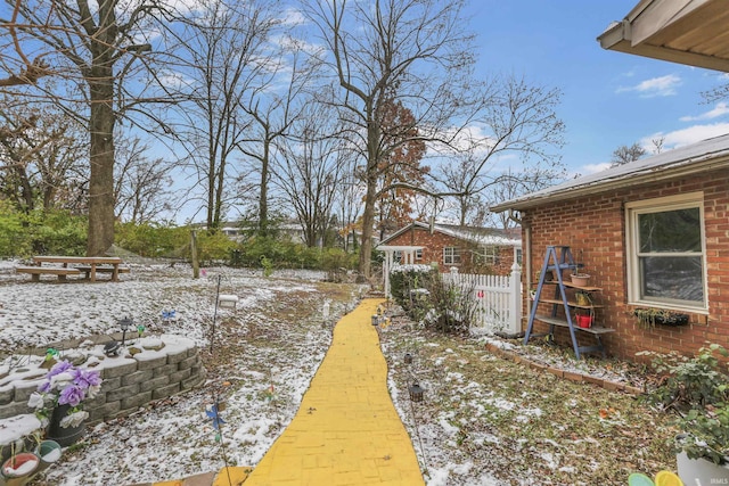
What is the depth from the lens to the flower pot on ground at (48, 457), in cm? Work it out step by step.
Edges: (44, 440), (44, 469)
Actual span parallel to the image plane ≈ 19.6 cm
Span in the image = 469 − 440 = 29 px
Focal length ≈ 340 px
Distance = focal length × actual span / span in the image = 340 × 19.6 / 29 = 229.8 cm
